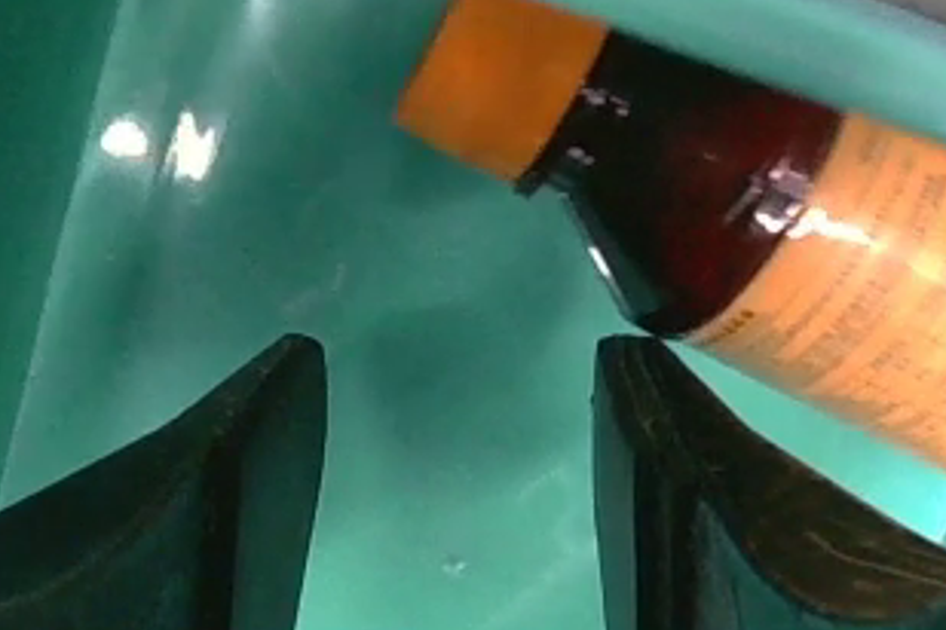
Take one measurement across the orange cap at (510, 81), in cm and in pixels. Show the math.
Physical span: about 1.7 cm
Opposite edges: (433, 41), (564, 109)
Span in pixels = sqrt((564 - 433)^2 + (109 - 41)^2) = 148 px
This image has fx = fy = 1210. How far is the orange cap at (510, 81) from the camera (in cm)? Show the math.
Distance = focal length * physical span / span in pixels = 1210 * 1.7 / 148 = 13.9 cm
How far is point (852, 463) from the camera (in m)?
0.187
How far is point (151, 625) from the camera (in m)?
0.081
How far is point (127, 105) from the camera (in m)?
0.167
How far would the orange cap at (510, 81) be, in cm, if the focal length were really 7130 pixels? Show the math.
Distance = focal length * physical span / span in pixels = 7130 * 1.7 / 148 = 81.9 cm
